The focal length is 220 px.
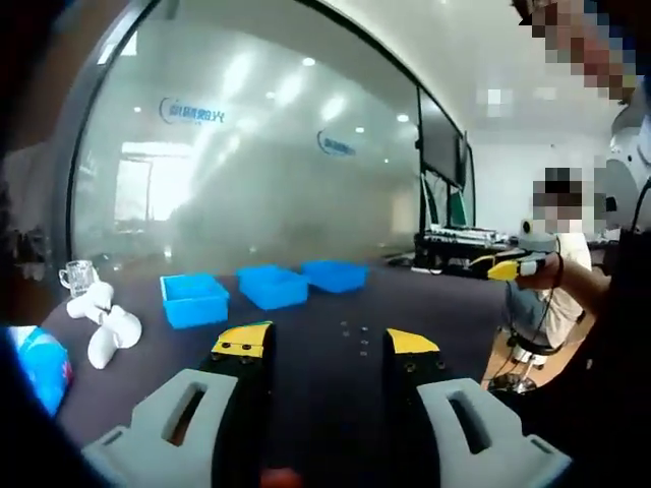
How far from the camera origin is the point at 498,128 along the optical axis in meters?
2.494

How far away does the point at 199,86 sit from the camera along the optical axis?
493 millimetres

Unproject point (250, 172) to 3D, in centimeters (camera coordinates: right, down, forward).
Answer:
(-27.5, -21.5, 67.9)

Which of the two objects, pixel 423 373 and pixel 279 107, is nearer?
pixel 423 373

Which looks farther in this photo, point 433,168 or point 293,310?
point 433,168

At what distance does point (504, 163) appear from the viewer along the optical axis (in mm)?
2618

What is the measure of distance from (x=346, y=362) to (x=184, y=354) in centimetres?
22.4

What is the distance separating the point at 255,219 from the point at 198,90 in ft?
1.667

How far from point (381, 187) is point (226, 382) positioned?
1.226 m

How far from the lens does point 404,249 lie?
143.5 cm

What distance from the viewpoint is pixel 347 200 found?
101.0cm

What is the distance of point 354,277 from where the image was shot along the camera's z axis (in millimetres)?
560

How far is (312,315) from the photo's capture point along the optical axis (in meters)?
0.397

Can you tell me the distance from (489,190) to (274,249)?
3.701 meters

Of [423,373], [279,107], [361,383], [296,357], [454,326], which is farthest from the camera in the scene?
[279,107]

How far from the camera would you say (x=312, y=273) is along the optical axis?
58.2cm

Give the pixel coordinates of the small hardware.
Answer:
(364, 342)

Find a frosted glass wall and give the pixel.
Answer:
(264, 162)

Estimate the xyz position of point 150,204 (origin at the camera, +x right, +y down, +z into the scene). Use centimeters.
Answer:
(-53.1, -8.9, 46.2)

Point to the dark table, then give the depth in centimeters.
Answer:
[305, 355], 26.3 centimeters
